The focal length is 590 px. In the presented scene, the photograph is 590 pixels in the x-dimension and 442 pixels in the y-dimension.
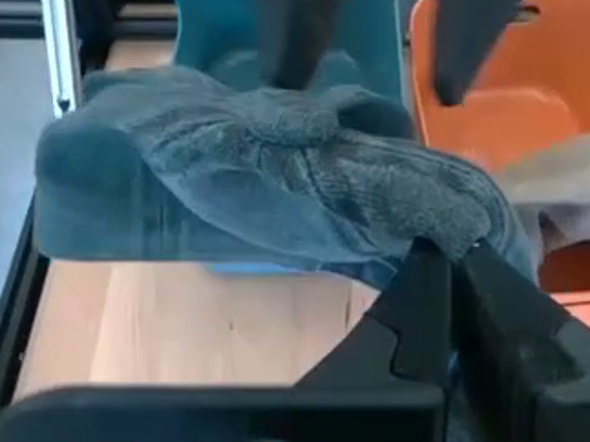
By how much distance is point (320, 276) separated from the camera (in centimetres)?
48.4

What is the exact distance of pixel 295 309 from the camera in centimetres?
47.3

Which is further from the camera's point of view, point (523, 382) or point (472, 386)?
point (472, 386)

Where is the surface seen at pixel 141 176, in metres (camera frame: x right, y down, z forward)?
(-0.033, -0.010, 0.137)

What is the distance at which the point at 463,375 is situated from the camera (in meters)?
0.09

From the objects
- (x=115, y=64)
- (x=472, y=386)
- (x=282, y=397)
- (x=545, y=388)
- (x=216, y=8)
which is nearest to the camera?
(x=282, y=397)

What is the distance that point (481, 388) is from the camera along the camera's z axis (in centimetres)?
7.8

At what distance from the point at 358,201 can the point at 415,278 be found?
29 millimetres

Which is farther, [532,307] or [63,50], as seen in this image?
[63,50]

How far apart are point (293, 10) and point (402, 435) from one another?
0.10m

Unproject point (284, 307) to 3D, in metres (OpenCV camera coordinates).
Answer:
(-0.007, 0.066, 0.474)

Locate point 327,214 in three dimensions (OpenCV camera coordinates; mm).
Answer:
(7, -1, 118)

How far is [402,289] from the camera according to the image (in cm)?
8.6

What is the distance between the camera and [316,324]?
466mm

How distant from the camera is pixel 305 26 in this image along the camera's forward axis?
119 millimetres

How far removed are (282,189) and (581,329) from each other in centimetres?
6.6

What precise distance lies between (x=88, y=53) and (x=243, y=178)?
0.56m

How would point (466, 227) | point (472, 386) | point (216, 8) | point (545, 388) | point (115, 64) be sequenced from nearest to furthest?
point (545, 388) → point (472, 386) → point (466, 227) → point (216, 8) → point (115, 64)

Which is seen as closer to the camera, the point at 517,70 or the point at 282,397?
the point at 282,397

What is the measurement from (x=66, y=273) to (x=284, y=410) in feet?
1.65

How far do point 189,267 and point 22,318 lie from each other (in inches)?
4.92

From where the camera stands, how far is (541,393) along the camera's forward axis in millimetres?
58

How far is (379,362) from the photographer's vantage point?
0.217 feet
